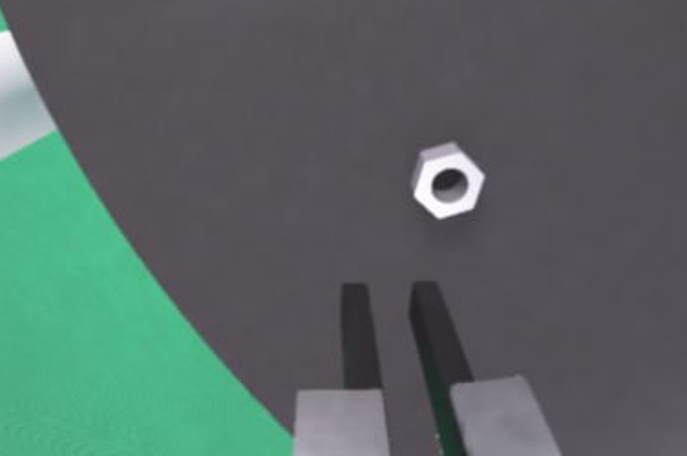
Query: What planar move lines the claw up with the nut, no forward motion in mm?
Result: 34 to the right, 14 up
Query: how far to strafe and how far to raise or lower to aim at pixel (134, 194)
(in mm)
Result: 116 to the left, 8 up
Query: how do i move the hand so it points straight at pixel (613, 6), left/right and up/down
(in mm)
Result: 104 to the right, 103 up
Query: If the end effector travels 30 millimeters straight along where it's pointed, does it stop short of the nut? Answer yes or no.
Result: yes
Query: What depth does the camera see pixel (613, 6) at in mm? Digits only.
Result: 140
